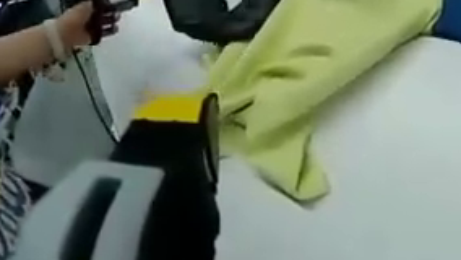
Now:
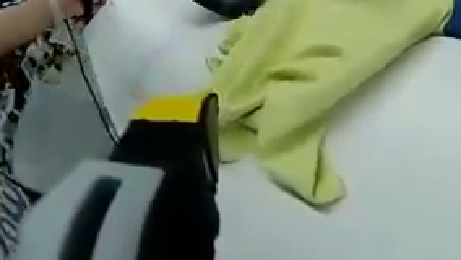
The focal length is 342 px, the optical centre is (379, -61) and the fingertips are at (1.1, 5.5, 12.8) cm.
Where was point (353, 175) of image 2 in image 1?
[337, 171]
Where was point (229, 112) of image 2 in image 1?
[222, 109]
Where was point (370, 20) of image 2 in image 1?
[361, 20]
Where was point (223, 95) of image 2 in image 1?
[220, 93]
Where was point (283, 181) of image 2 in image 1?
[269, 177]
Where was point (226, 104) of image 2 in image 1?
[221, 102]
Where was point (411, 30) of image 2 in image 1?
[400, 29]
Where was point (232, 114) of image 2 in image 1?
[224, 110]
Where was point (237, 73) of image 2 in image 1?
[231, 70]
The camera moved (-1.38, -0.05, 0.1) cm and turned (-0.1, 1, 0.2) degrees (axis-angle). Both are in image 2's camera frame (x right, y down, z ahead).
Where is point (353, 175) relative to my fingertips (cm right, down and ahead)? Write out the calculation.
Same point in image 1: (337, 171)
Lens distortion: too large to triangulate
Depth ≈ 19.6 cm
Right of the camera ≈ -1.8 cm
Down from the camera ≈ 16.3 cm
From the fingertips = (right, down, depth) - fingertips = (-1.8, 16.3, 19.6) - (1.1, 5.5, 12.8) = (-2.9, 10.8, 6.8) cm
Between the fingers? no
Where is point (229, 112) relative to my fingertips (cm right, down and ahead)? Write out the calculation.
Same point in image 1: (222, 109)
Lens distortion: too large to triangulate
Depth ≈ 26.5 cm
Right of the camera ≈ -13.8 cm
Down from the camera ≈ 15.9 cm
From the fingertips = (right, down, depth) - fingertips = (-13.8, 15.9, 26.5) - (1.1, 5.5, 12.8) = (-14.9, 10.4, 13.7) cm
Between the fingers? no
